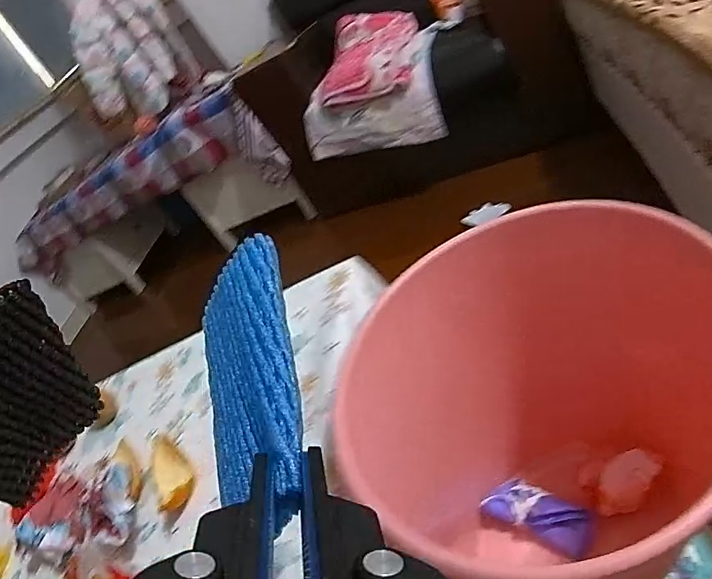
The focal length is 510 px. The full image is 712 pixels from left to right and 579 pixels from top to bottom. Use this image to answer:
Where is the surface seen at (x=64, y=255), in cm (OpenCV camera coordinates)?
(-124.7, -17.0, 192.9)

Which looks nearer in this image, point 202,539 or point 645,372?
point 202,539

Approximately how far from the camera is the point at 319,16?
1621 mm

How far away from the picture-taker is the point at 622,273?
279mm

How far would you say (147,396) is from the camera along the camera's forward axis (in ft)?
1.37

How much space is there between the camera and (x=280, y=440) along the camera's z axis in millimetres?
116

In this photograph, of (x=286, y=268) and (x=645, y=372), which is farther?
(x=286, y=268)

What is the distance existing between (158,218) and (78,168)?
1.480ft

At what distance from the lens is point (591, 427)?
36.0cm

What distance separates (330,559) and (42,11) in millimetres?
2795

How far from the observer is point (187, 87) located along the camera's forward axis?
172.9cm

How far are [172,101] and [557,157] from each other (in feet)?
4.34

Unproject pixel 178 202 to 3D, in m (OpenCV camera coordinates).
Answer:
(-0.807, -0.414, 2.218)

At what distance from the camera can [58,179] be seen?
78.07 inches

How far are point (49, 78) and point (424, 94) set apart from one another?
2.10 meters

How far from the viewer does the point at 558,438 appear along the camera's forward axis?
1.242 ft

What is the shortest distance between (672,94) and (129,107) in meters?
1.74

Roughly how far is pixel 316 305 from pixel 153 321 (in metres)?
1.56

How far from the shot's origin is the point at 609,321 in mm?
303

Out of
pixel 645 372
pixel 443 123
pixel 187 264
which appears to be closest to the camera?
pixel 645 372

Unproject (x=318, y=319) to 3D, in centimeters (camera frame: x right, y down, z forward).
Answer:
(-2.8, 2.2, 37.4)

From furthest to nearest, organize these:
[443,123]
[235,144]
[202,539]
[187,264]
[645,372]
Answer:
1. [187,264]
2. [235,144]
3. [443,123]
4. [645,372]
5. [202,539]

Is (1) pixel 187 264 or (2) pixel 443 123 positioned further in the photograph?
(1) pixel 187 264
